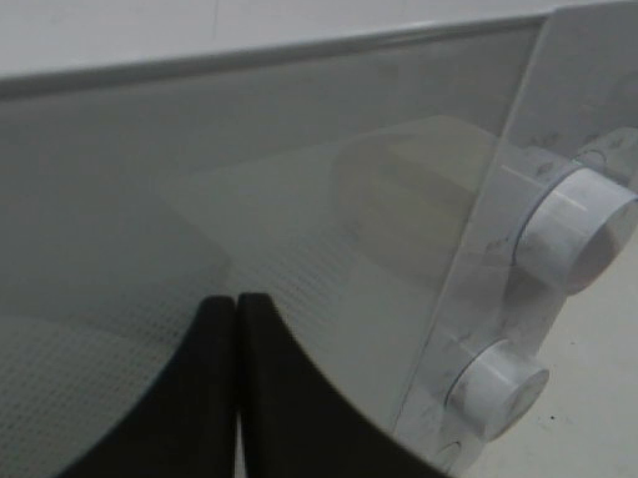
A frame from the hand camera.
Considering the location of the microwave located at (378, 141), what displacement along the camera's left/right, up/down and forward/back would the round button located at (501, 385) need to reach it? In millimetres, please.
58 millimetres to the left, then 70 millimetres up, then 79 millimetres back
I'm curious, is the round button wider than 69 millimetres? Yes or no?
no
